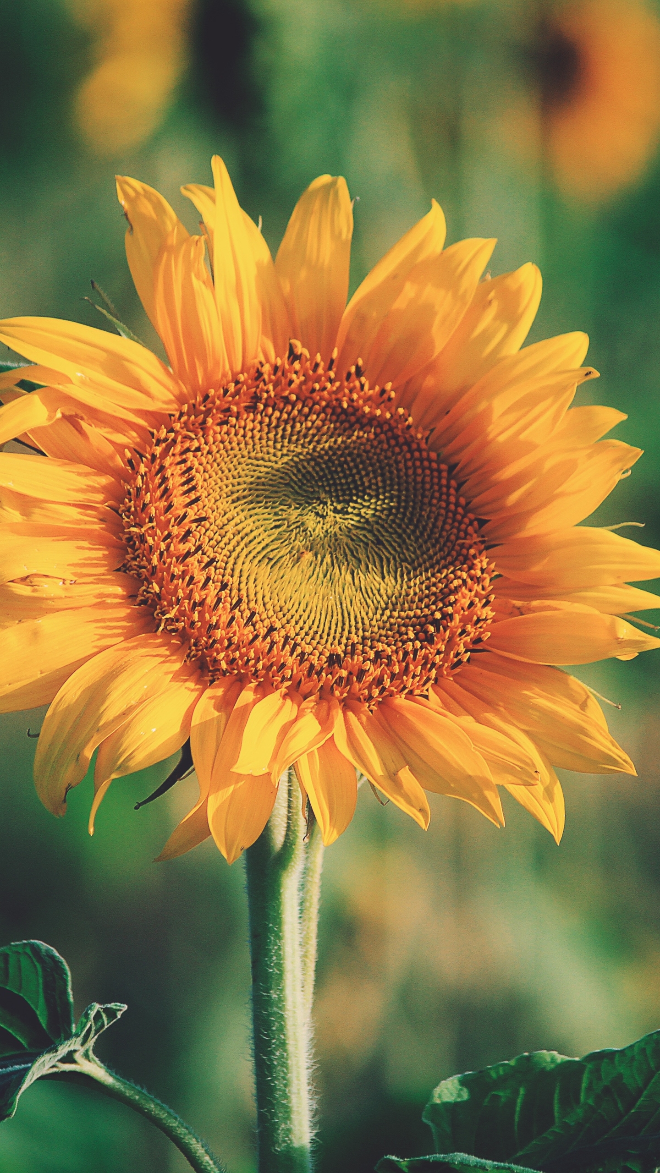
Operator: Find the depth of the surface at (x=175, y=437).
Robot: 45.4cm, roughly.
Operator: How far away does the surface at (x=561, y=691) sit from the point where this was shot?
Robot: Estimated at 43.6cm.
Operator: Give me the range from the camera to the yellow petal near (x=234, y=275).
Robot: It's about 44.7cm away.
